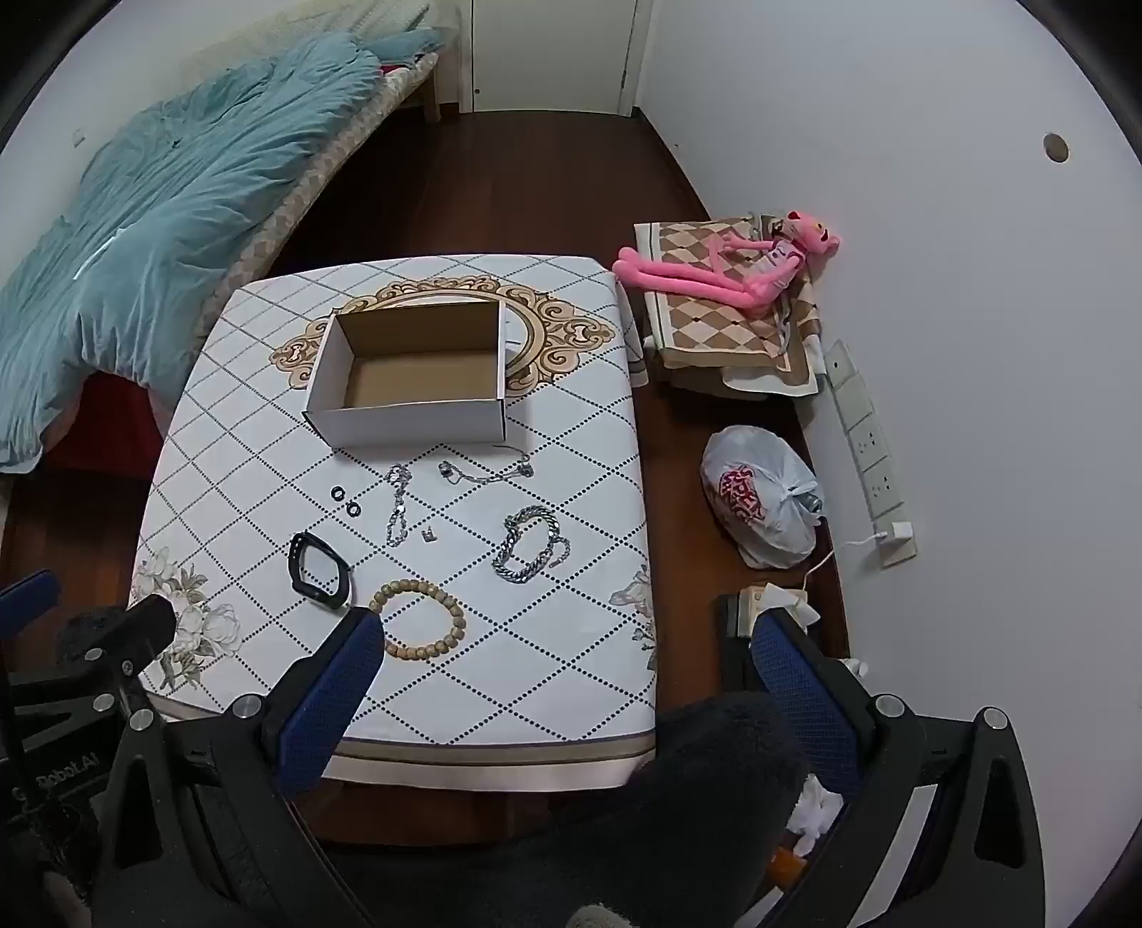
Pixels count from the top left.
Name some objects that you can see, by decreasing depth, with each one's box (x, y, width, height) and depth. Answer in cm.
white plastic bag: [702, 425, 120, 144], 71.8 cm
pink panther plush toy: [612, 211, 230, 107], 70.1 cm
white charger plug: [886, 521, 28, 22], 55.7 cm
white power strip: [825, 341, 93, 227], 55.6 cm
open cardboard box: [303, 298, 203, 150], 44.1 cm
silver chain bracelet: [384, 464, 29, 83], 39.5 cm
silver chain bracelet: [492, 505, 79, 79], 38.0 cm
black wristband: [288, 532, 62, 77], 35.6 cm
wooden bead bracelet: [369, 579, 97, 81], 33.6 cm

